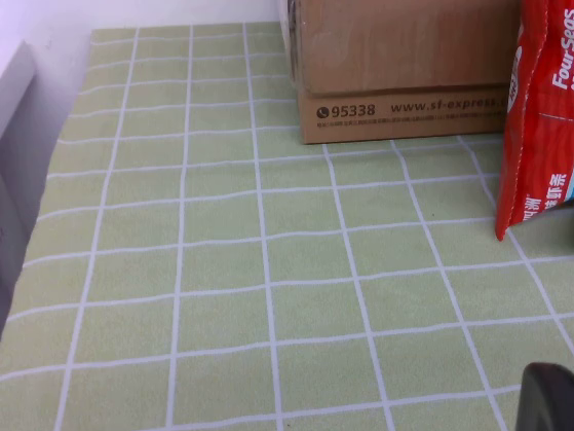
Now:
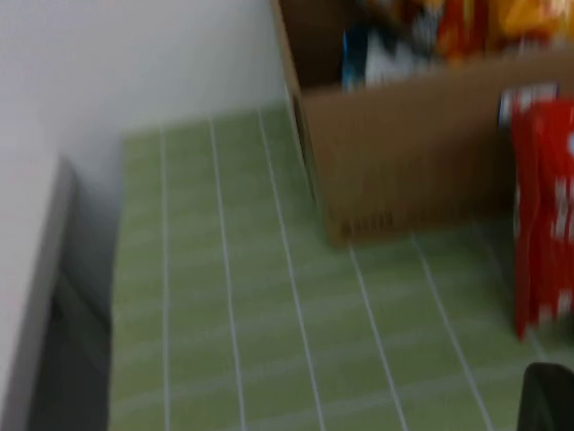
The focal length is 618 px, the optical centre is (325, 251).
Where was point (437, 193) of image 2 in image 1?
[427, 84]
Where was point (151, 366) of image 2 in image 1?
[78, 220]
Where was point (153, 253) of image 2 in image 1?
[104, 126]
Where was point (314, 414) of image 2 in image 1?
[259, 279]
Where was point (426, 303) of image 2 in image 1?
[400, 198]
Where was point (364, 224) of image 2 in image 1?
[342, 112]
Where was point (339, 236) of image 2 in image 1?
[313, 123]
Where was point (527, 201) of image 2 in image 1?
[530, 49]
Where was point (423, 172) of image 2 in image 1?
[415, 48]
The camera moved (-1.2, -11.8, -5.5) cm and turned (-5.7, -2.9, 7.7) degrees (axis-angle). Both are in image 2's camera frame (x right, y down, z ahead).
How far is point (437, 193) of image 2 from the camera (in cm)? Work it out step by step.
In image 1: (427, 84)
Lens distortion: small
With the camera's turn undone = (427, 84) rotated by (5.7, 2.9, -7.7) degrees = (435, -1)
Disparity in y = -1 - 193 = -194 px
Pixels from centre = -1 - 251 = -252 px
Depth = (focal length × move down - pixels from centre × move ahead) / disparity = (618 × (-11.8) - (-252) × (-5.5)) / (-194) = (-7292.4 - 1386) / (-194) = -8678.4 / (-194) = 44.7 cm
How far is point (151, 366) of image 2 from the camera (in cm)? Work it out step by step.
In image 1: (78, 220)
Lens distortion: small
With the camera's turn undone = (78, 220) rotated by (5.7, 2.9, -7.7) degrees = (106, 190)
Disparity in y = 190 - 366 = -176 px
Pixels from centre = 190 - 251 = -61 px
Depth = (focal length × move down - pixels from centre × move ahead) / disparity = (618 × (-11.8) - (-61) × (-5.5)) / (-176) = (-7292.4 - 335.5) / (-176) = -7627.9 / (-176) = 43.3 cm
